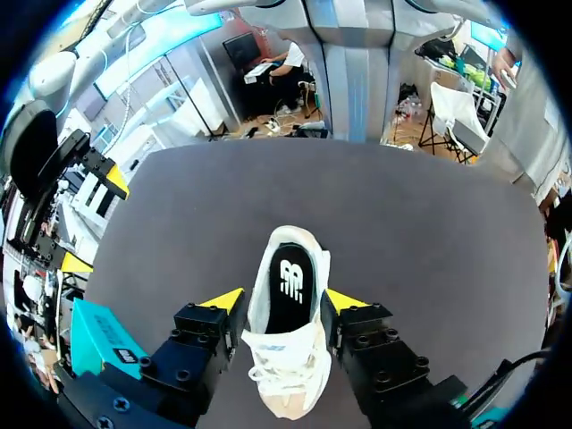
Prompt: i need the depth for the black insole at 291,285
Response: ~23.4 centimetres

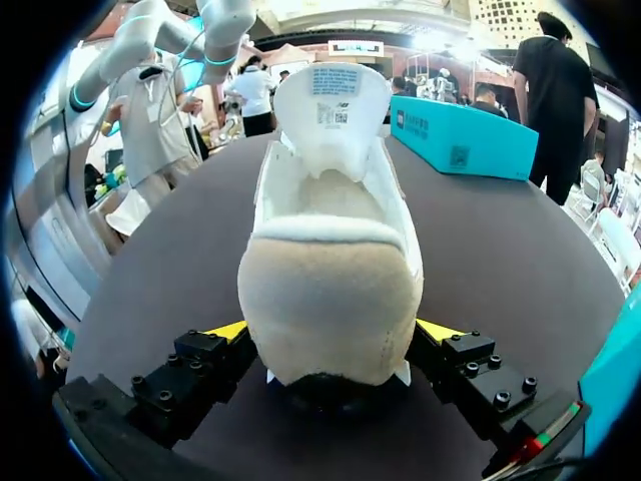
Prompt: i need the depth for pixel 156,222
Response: ~30.1 centimetres

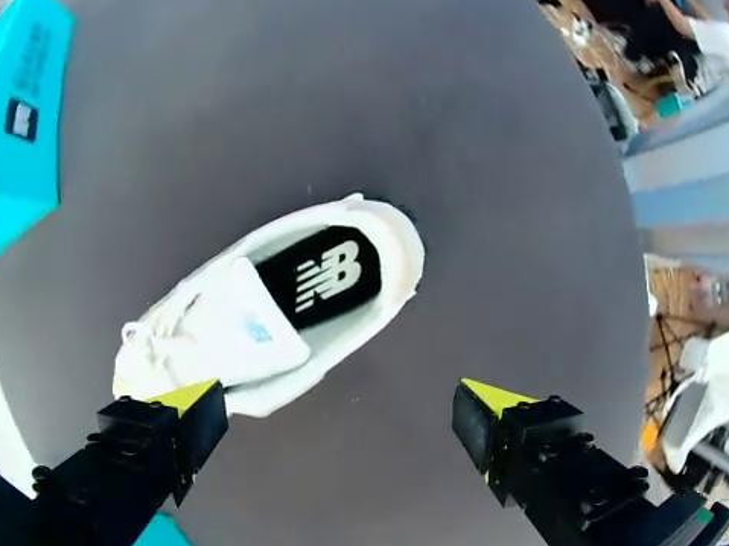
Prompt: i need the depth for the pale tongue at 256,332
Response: ~16.8 centimetres

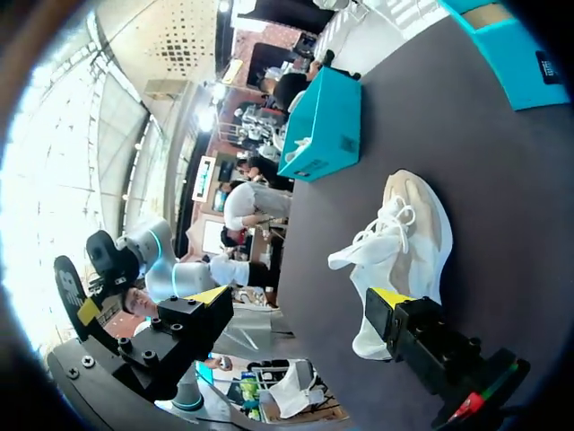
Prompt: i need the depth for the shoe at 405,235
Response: ~19.7 centimetres

